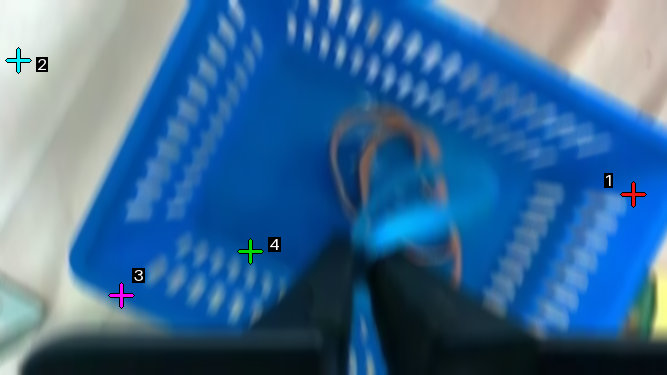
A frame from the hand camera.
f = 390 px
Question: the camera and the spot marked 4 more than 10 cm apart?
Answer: Yes

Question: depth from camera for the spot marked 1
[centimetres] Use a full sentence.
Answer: The spot marked 1 has a depth from the camera of 12.7 cm.

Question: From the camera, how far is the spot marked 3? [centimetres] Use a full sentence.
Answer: The spot marked 3 appears at a camera distance of 10.6 cm.

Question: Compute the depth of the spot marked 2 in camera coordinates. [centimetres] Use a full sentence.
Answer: The range from the camera to the spot marked 2 is 15.4 cm.

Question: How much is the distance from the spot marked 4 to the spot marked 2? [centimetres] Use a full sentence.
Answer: In the real scene, the spot marked 4 and the spot marked 2 are separated by 12.3 cm, point to point.

